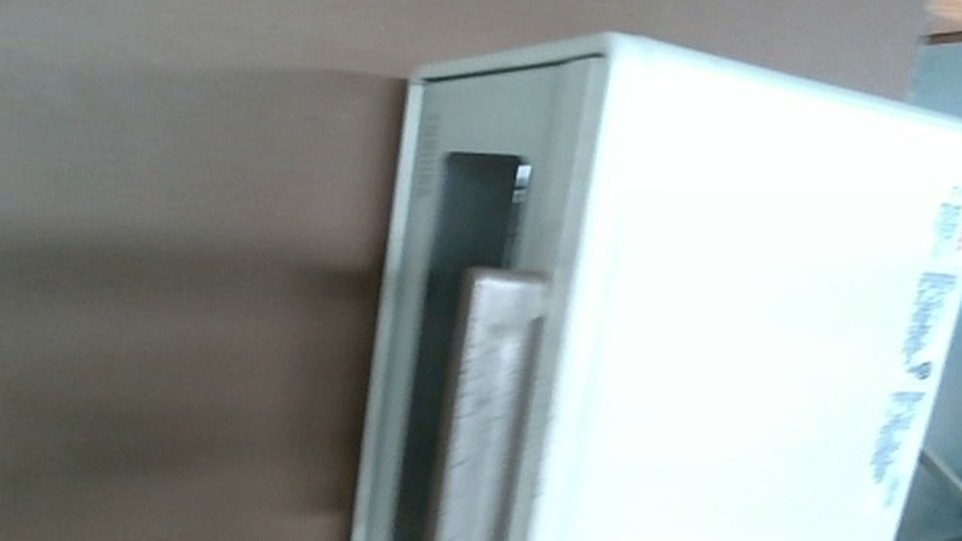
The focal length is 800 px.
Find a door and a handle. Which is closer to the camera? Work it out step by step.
Door: pixel (401, 372), depth: about 42.5 cm
Handle: pixel (482, 434), depth: about 28.9 cm
Compare the depths: 28.9 < 42.5
Closer: handle
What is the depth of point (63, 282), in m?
0.393
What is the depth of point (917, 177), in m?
0.319
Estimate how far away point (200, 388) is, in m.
0.433
